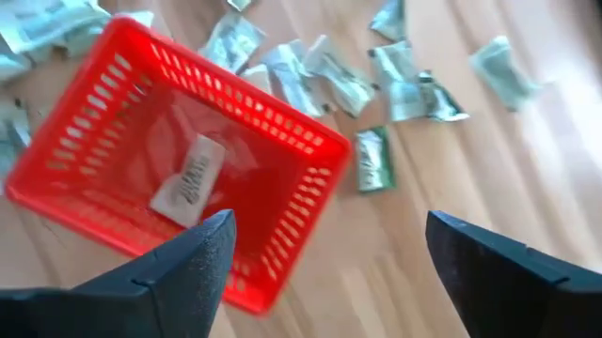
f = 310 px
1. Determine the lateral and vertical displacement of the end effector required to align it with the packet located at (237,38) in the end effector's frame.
left: 6.2cm, then up: 6.8cm
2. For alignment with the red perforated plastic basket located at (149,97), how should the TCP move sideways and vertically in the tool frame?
left: 12.2cm, then up: 2.8cm
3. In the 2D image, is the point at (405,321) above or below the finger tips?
below
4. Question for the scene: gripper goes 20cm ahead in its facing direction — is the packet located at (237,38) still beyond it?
no
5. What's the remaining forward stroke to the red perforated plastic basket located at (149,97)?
12.4cm
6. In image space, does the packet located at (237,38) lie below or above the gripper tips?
above
